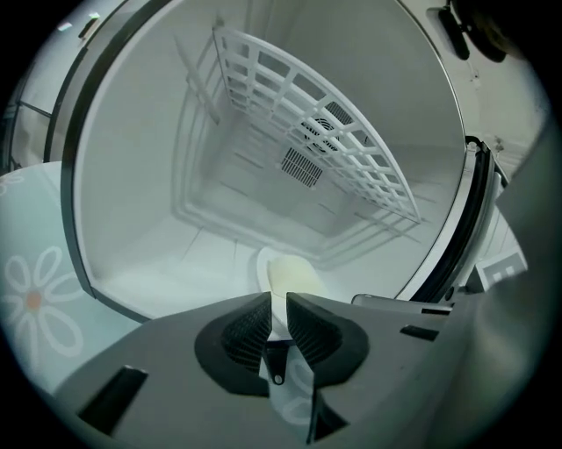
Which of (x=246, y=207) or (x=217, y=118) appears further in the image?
(x=246, y=207)

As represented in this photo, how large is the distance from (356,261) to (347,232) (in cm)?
7.6

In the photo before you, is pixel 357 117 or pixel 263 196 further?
pixel 263 196

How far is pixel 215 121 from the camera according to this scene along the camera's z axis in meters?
0.15

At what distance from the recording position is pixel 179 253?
12.9cm

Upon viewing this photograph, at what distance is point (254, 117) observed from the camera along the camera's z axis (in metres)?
0.19

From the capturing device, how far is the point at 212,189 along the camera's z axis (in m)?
0.22

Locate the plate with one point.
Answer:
(289, 274)

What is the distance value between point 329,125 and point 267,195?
0.620ft

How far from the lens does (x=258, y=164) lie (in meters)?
0.23

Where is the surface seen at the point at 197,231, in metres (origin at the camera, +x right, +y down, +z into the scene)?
(-0.124, 0.009, 0.174)

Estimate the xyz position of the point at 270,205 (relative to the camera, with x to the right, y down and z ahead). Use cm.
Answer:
(-2.2, -3.9, 26.6)

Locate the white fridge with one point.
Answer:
[158, 174]

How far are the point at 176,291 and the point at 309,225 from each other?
274 mm

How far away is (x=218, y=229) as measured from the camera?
0.694 ft

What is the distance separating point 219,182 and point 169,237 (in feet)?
0.42

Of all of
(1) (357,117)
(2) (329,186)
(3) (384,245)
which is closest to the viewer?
(1) (357,117)

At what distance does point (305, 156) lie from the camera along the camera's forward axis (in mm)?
244

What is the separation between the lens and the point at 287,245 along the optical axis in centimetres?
30.9
